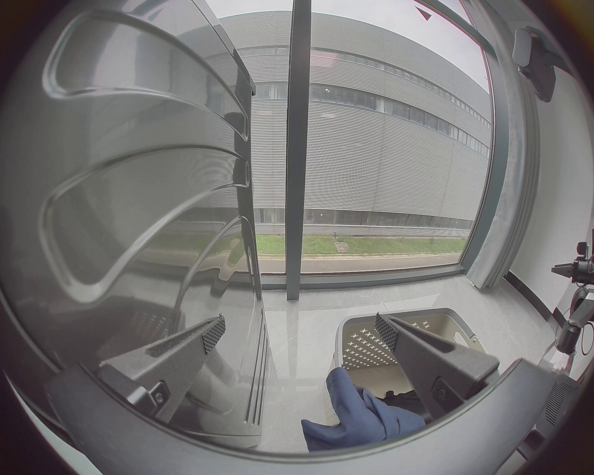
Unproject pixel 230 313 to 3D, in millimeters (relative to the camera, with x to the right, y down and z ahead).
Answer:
(-91, 105, 200)

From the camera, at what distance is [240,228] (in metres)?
0.258

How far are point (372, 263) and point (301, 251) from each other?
54.3cm

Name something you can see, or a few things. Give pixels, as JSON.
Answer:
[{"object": "blue garment", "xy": [359, 414]}]

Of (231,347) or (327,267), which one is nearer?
(231,347)

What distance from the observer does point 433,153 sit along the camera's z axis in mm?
669

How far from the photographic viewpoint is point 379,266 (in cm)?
98.1

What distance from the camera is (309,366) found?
0.514 m

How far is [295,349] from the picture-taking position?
580mm

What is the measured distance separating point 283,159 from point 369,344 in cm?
74.4

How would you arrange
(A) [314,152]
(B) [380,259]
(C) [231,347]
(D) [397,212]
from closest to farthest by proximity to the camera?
(C) [231,347] → (A) [314,152] → (D) [397,212] → (B) [380,259]

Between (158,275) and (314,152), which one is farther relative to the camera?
(314,152)

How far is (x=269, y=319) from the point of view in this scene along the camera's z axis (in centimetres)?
71.2

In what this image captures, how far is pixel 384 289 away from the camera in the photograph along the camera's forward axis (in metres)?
0.902

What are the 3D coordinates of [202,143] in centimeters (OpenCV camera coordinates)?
(-8.7, -8.7, 12.4)

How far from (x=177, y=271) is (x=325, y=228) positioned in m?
0.782

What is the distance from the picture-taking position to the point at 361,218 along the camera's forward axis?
32.46 inches

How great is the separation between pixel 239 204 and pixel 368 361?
639 mm
